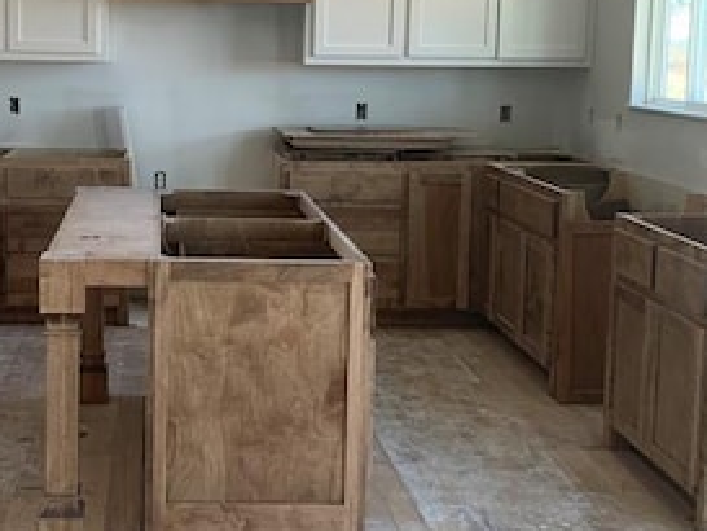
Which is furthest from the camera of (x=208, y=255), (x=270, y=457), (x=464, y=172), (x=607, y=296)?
(x=464, y=172)

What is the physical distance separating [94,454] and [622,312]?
1955 millimetres

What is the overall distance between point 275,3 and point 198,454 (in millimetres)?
3483

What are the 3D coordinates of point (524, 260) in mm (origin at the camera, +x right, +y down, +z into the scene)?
(768, -32, 5443)

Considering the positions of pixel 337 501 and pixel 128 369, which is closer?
pixel 337 501

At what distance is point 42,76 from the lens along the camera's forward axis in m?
6.13

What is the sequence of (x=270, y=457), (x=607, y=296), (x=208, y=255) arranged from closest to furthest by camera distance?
(x=270, y=457) < (x=208, y=255) < (x=607, y=296)

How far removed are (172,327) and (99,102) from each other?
3.34 metres

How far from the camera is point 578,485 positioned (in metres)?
4.15

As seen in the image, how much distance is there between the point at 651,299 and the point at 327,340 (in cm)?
132

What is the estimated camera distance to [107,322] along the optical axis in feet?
19.4

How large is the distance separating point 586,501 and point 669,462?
29 centimetres

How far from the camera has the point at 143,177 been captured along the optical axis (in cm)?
639

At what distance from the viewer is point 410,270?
6.03 m

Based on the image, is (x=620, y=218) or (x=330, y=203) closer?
(x=620, y=218)

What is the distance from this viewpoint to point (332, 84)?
645 cm

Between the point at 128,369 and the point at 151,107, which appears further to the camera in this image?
the point at 151,107

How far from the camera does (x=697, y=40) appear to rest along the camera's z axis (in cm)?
525

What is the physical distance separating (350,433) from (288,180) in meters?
2.76

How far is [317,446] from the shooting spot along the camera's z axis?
3.32 metres

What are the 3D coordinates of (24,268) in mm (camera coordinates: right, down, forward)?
(-1662, 19, 5677)

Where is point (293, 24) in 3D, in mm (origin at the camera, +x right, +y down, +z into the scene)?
(-328, -1338, 6320)

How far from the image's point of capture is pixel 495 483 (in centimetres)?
413
